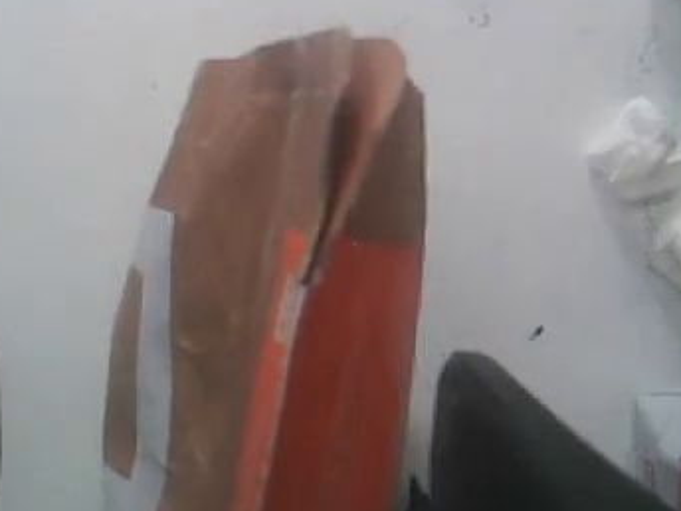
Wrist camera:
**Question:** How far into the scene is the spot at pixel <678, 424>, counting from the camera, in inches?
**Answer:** 10.7

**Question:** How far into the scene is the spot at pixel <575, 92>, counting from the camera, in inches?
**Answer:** 11.6

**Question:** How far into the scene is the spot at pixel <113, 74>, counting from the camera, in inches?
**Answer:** 11.1

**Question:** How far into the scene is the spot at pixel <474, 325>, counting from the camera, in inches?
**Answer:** 11.5

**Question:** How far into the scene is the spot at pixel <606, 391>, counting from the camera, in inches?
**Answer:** 11.6

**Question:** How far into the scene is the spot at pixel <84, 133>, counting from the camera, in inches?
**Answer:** 11.1

